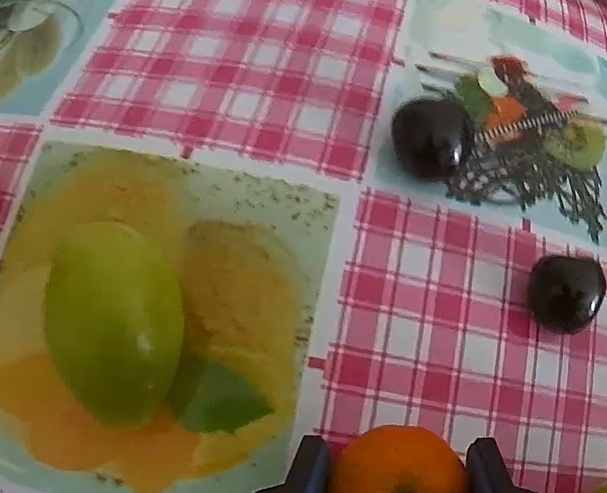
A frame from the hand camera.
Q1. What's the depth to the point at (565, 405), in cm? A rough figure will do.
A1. Around 14 centimetres.

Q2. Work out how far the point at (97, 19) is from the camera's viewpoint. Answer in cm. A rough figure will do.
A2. 19 centimetres or so.

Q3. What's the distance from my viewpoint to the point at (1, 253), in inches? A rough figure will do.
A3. 6 inches, roughly.

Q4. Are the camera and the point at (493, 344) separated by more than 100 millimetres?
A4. Yes.

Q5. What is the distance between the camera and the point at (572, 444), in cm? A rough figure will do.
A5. I'd say 13 centimetres.

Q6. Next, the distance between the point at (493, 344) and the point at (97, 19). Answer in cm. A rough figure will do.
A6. I get 21 centimetres.

